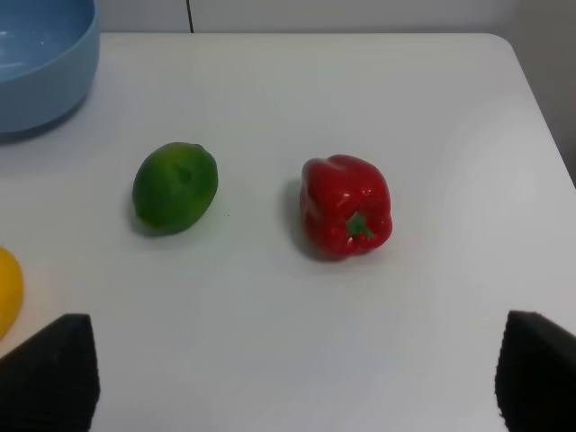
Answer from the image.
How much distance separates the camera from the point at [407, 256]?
454 millimetres.
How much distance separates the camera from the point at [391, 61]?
627 millimetres.
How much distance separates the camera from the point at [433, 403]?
375 millimetres.
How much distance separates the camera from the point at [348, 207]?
421 millimetres.
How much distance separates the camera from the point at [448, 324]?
413 millimetres.
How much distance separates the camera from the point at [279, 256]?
457 millimetres.
